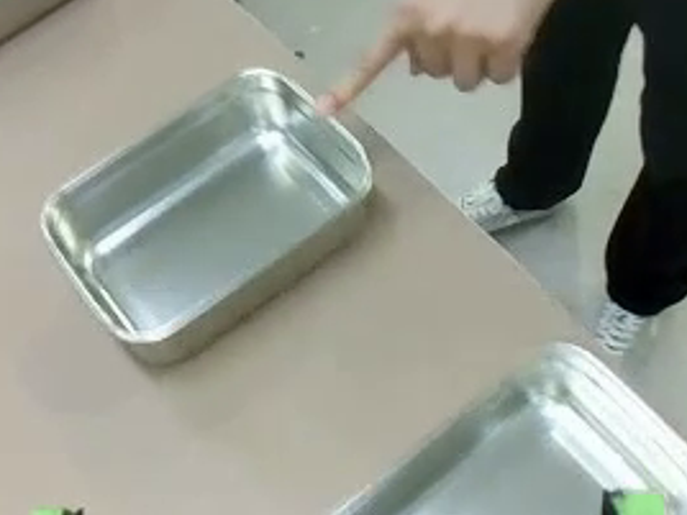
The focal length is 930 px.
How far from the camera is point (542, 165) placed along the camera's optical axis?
1468mm

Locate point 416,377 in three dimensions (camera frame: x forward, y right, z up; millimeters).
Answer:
(529, 42, -69)

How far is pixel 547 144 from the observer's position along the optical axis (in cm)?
141.9

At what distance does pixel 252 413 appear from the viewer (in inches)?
20.74

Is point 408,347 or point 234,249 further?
point 234,249

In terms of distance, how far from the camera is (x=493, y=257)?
1.855 ft

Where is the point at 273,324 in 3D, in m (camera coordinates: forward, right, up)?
(0.555, -0.042, -0.040)

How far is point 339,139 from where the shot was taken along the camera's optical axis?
0.560 m

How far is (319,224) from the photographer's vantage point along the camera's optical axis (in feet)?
1.731

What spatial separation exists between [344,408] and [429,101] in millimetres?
1374

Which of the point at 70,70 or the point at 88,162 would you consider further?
the point at 70,70

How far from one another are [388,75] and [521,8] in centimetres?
137.5

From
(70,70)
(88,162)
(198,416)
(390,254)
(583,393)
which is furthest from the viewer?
(70,70)

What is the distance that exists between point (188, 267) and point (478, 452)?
216 mm

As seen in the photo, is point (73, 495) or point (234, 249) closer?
point (73, 495)

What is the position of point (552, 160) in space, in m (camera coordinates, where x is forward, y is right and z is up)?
(1.447, 0.334, 0.155)

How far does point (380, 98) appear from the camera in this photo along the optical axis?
1840 mm

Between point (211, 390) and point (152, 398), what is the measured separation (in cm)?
3.6

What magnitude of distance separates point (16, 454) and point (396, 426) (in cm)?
22.7

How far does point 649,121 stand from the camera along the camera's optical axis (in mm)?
1089

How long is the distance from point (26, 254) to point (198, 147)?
0.137 meters

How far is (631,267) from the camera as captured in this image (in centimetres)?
135.5

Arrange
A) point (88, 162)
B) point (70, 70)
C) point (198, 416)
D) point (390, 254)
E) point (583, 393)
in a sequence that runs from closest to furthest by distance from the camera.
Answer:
point (583, 393) → point (198, 416) → point (390, 254) → point (88, 162) → point (70, 70)
